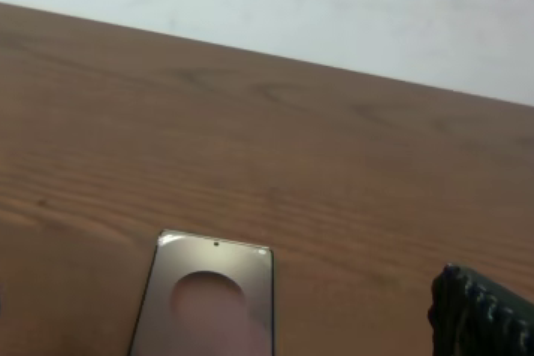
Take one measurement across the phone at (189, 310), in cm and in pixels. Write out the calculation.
Actual size ≈ 7.6 cm
Edge pixels: (139, 310), (272, 310)
Size in the image = 272 - 139 = 133 px
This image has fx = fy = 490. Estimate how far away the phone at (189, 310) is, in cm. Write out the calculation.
Distance = focal length × actual size / size in the image = 490 × 7.6 / 133 = 28.0 cm
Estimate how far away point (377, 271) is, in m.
0.336
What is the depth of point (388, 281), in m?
0.330
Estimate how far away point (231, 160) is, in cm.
41.3
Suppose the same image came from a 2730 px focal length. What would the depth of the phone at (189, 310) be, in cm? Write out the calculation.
Distance = focal length × actual size / size in the image = 2730 × 7.6 / 133 = 156.0 cm
